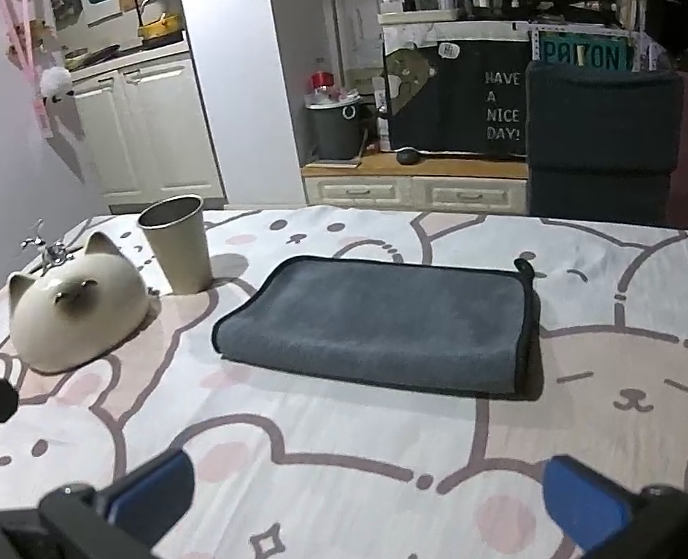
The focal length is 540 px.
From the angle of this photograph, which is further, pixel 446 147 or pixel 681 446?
pixel 446 147

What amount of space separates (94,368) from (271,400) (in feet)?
0.74

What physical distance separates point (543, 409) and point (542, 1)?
7.152ft

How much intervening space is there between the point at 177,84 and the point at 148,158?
489 mm

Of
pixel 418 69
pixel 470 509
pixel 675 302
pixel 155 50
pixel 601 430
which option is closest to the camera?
pixel 470 509

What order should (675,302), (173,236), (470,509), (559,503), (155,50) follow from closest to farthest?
(559,503) → (470,509) → (675,302) → (173,236) → (155,50)

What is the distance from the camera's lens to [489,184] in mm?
2146

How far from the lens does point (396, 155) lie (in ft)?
7.52

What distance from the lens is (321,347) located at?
48.9 centimetres

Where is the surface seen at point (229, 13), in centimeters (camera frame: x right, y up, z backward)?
(-49.3, 114.0, -208.5)

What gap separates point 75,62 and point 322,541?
10.339ft

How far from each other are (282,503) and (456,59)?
200.6 cm

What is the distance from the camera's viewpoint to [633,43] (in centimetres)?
167.5

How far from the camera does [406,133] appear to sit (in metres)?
2.27

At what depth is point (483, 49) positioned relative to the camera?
194.6cm

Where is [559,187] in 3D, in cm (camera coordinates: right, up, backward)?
(51.7, 23.2, -123.3)

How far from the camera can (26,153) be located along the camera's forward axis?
1.11 meters

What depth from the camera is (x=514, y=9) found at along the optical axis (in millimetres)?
1842

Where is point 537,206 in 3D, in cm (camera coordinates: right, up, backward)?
(47.5, 18.8, -127.8)

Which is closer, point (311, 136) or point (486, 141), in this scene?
point (486, 141)

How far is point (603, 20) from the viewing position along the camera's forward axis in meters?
1.87

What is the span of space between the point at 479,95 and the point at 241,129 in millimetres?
1063

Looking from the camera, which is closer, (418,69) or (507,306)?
(507,306)
